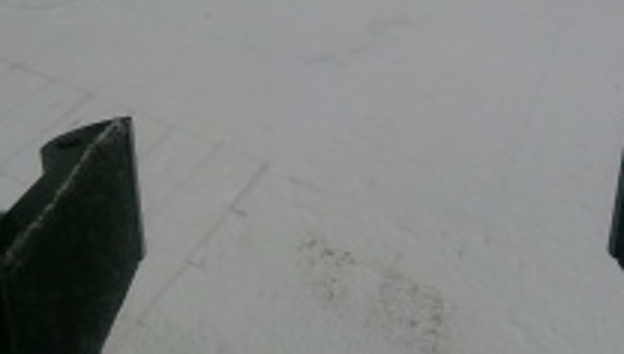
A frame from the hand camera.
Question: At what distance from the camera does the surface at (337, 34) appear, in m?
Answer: About 0.29 m

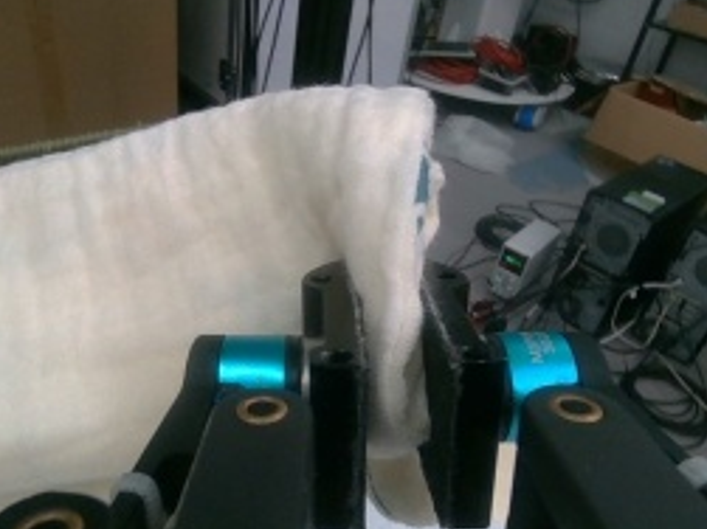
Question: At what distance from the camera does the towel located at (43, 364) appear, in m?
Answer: About 0.16 m

